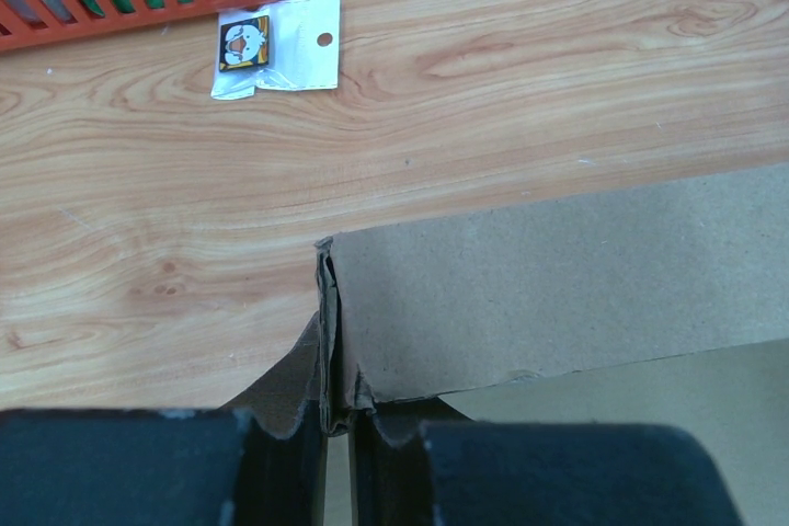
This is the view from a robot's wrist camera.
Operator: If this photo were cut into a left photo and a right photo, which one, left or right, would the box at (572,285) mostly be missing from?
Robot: left
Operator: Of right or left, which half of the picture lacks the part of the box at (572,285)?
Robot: left
